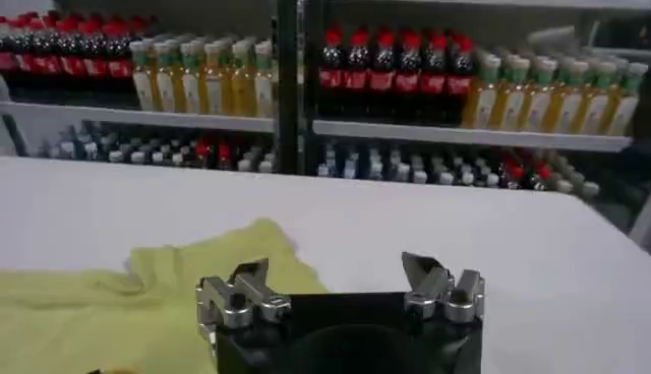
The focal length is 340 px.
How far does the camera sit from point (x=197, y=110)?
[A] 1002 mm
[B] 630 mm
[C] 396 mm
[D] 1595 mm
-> A
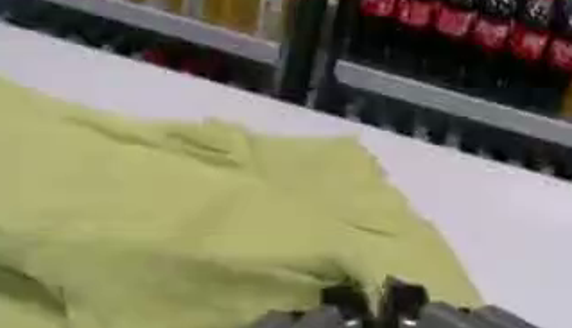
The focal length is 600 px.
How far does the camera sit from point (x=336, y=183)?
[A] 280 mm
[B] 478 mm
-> B
